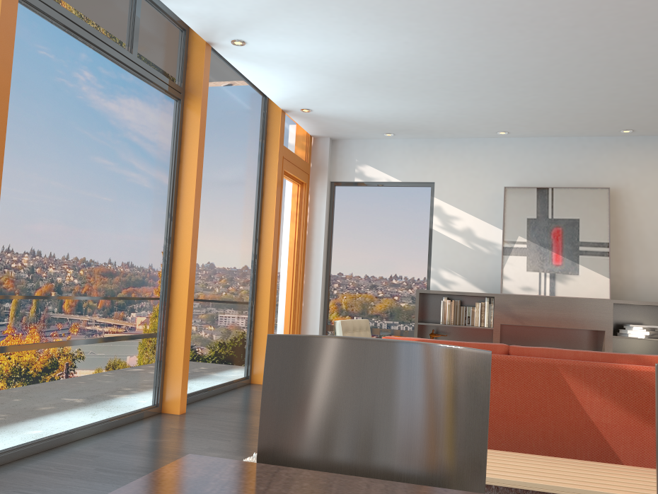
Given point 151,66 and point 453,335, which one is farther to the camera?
point 453,335

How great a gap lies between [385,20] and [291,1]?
0.74 meters

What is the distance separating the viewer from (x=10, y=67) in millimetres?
3252

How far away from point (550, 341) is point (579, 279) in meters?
0.85

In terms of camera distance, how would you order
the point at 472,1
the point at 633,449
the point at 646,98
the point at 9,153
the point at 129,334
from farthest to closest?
1. the point at 646,98
2. the point at 129,334
3. the point at 472,1
4. the point at 9,153
5. the point at 633,449

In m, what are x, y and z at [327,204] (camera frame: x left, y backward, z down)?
(0.02, -8.43, -0.57)

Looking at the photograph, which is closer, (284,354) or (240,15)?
(284,354)

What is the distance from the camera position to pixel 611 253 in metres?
7.54

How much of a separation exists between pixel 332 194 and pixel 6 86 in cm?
560

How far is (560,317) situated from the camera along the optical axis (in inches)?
275

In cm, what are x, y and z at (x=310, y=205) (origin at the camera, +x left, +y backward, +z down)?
(25, -843, -56)

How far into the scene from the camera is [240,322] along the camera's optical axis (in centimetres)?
678

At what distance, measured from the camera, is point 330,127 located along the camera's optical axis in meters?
7.94

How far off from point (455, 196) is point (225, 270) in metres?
3.29

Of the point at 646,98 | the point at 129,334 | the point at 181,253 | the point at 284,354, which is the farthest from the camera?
the point at 646,98

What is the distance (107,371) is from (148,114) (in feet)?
6.49

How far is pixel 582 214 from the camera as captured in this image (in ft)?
24.5

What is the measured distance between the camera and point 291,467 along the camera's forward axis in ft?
4.43

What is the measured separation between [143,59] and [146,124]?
1.59ft

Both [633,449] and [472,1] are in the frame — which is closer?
[633,449]

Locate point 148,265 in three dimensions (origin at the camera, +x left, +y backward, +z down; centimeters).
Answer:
(143, -496, 14)

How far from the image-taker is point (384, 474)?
4.42ft

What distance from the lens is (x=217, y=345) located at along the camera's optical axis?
246 inches
